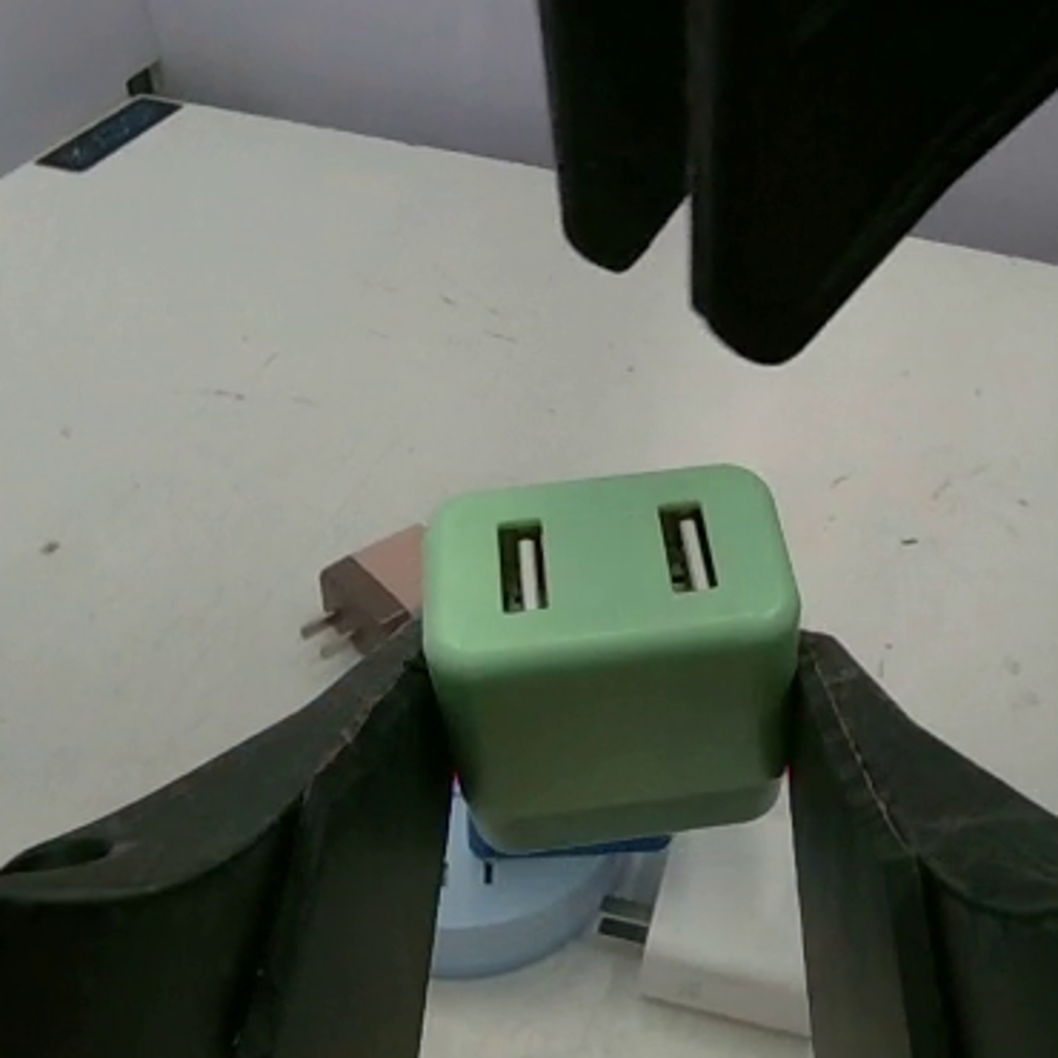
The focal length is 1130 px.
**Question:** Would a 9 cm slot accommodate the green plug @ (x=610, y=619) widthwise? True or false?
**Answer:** True

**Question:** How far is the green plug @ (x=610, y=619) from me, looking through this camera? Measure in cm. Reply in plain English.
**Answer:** The green plug @ (x=610, y=619) lies at roughly 11.7 cm from the camera.

